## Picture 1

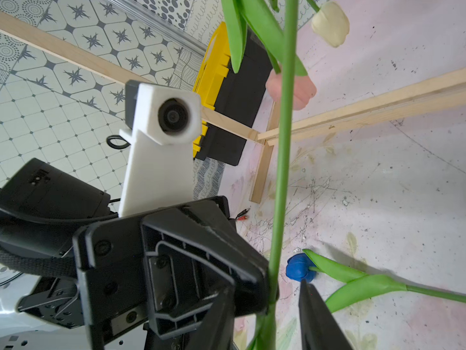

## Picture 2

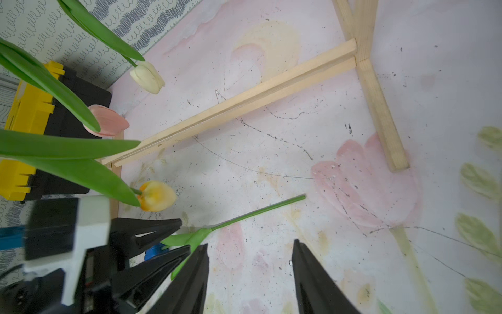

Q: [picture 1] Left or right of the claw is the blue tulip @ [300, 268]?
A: right
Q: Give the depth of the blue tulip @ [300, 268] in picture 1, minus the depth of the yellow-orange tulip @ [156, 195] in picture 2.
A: 89 mm
